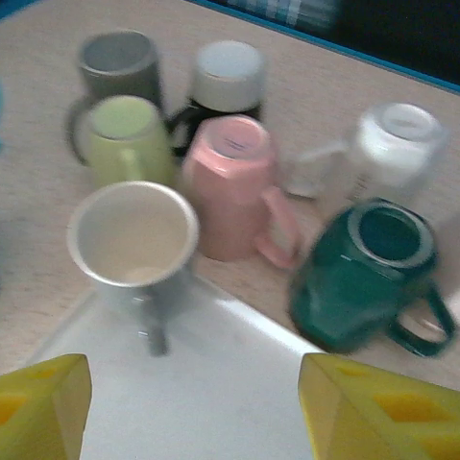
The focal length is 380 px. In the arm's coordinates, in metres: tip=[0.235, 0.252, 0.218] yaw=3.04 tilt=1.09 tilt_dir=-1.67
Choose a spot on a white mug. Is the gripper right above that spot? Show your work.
White mug: at (133, 231)
Going straight down, the gripper lands at: (195, 456)
Error right in the image ≈ -0.045 m
Error up in the image ≈ 0.139 m
Image right, in the arm's axes = (cos(yaw), sin(yaw)) = (cos(3.04), sin(3.04)) = (-0.995, 0.101)
Image up, in the arm's axes = (-sin(yaw), cos(yaw)) = (-0.101, -0.995)
Move = error right · image right + error up · image up = -0.045 · (-0.995, 0.101) + 0.139 · (-0.101, -0.995) = (0.031, -0.143) m
Goal = tip + move = (0.235, 0.252) + (0.031, -0.143) = (0.266, 0.109) m
Length of the move = √(0.031² + (-0.143)²) = 0.146 m
Lined up (within 0.02 m)? 0.146 ≥ 0.02, so no
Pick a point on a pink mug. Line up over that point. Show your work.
Pink mug: at (246, 214)
Going straight down, the gripper lands at: (195, 456)
Error right in the image ≈ 0.041 m
Error up in the image ≈ 0.158 m
Image right, in the arm's axes = (cos(yaw), sin(yaw)) = (cos(3.04), sin(3.04)) = (-0.995, 0.101)
Image up, in the arm's axes = (-sin(yaw), cos(yaw)) = (-0.101, -0.995)
Move = error right · image right + error up · image up = 0.041 · (-0.995, 0.101) + 0.158 · (-0.101, -0.995) = (-0.057, -0.153) m
Goal = tip + move = (0.235, 0.252) + (-0.057, -0.153) = (0.178, 0.099) m
Length of the move = √((-0.057)² + (-0.153)²) = 0.163 m
Already lined up (within 0.02 m)? 0.163 ≥ 0.02, so no
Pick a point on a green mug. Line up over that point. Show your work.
Green mug: at (370, 265)
Going straight down, the gripper lands at: (195, 456)
Error right in the image ≈ 0.104 m
Error up in the image ≈ 0.087 m
Image right, in the arm's axes = (cos(yaw), sin(yaw)) = (cos(3.04), sin(3.04)) = (-0.995, 0.101)
Image up, in the arm's axes = (-sin(yaw), cos(yaw)) = (-0.101, -0.995)
Move = error right · image right + error up · image up = 0.104 · (-0.995, 0.101) + 0.087 · (-0.101, -0.995) = (-0.112, -0.076) m
Goal = tip + move = (0.235, 0.252) + (-0.112, -0.076) = (0.123, 0.176) m
Length of the move = √((-0.112)² + (-0.076)²) = 0.135 m
Already lined up (within 0.02 m)? 0.135 ≥ 0.02, so no
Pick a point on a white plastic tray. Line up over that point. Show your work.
White plastic tray: at (218, 399)
Going straight down, the gripper lands at: (195, 456)
Error right in the image ≈ 0.017 m
Error up in the image ≈ 0.037 m
Image right, in the arm's axes = (cos(yaw), sin(yaw)) = (cos(3.04), sin(3.04)) = (-0.995, 0.101)
Image up, in the arm's axes = (-sin(yaw), cos(yaw)) = (-0.101, -0.995)
Move = error right · image right + error up · image up = 0.017 · (-0.995, 0.101) + 0.037 · (-0.101, -0.995) = (-0.021, -0.035) m
Goal = tip + move = (0.235, 0.252) + (-0.021, -0.035) = (0.214, 0.217) m
Length of the move = √((-0.021)² + (-0.035)²) = 0.041 m
Already lined up (within 0.02 m)? 0.041 ≥ 0.02, so no
